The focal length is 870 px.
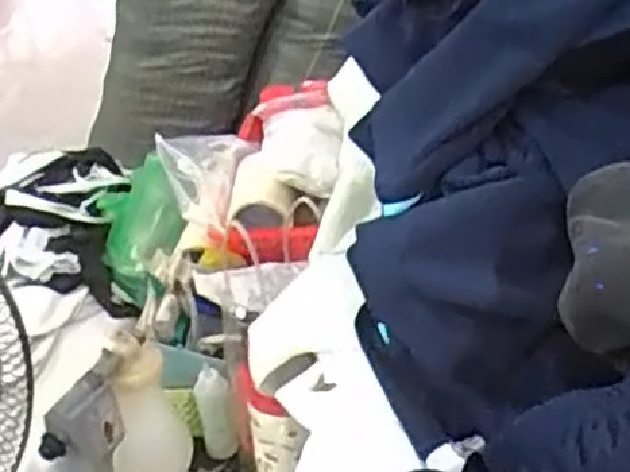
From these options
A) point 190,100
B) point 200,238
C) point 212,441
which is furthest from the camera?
point 190,100

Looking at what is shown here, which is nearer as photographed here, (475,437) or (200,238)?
(475,437)

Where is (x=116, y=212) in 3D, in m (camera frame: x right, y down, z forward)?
(-0.363, -0.043, 1.610)

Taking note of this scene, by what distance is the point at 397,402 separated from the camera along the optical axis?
533mm

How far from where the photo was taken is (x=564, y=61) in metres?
0.516

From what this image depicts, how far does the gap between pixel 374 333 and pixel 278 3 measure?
81.69 inches

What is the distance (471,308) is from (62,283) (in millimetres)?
1185

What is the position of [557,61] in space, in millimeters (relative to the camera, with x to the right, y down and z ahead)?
(144, -104, 515)

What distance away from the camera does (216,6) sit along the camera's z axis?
241.5 cm

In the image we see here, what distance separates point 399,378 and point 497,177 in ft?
0.438

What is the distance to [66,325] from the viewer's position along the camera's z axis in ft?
4.843

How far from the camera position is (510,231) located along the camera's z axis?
49.4cm

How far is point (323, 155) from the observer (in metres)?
1.346

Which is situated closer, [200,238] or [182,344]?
[182,344]

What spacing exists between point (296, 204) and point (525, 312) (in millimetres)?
802

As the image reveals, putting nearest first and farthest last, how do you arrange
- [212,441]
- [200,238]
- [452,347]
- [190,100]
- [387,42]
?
[452,347] → [387,42] → [212,441] → [200,238] → [190,100]

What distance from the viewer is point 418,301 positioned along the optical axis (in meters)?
0.509

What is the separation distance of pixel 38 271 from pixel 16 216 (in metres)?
0.105

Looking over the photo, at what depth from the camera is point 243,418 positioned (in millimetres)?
1012

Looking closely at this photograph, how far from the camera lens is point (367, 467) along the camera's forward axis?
56.0 centimetres

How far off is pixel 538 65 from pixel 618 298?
20.3 centimetres

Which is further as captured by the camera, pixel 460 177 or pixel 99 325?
pixel 99 325

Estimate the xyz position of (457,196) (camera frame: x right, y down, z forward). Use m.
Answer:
(0.084, -0.023, 0.514)
